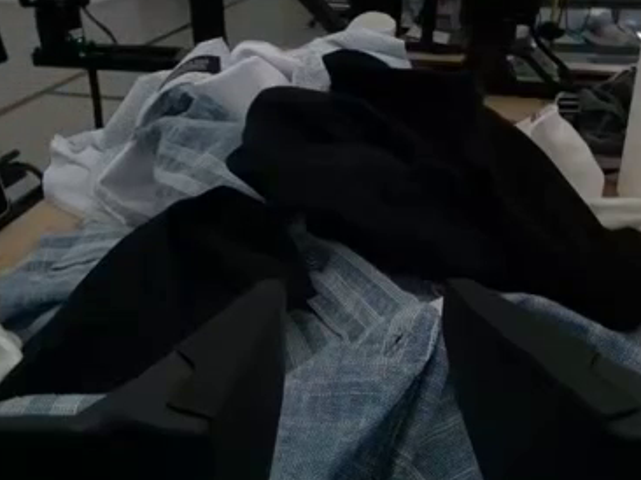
I need to center on the black garment at column 414, row 177. Shift left or right? Tell me briefly.
Answer: Right, as far as I can tell.
How should the TCP move, along its own three axes, to reach the blue checked cloth at column 373, row 454? Reply in plain English.
Answer: Roughly 0.2 inches to the right, 2.4 inches down and 1.0 inches forward.
How far forward must the end effector still travel before its fingertips draw level with the black garment at column 414, row 177? Tell me briefly.
Answer: Approx. 5.7 inches.
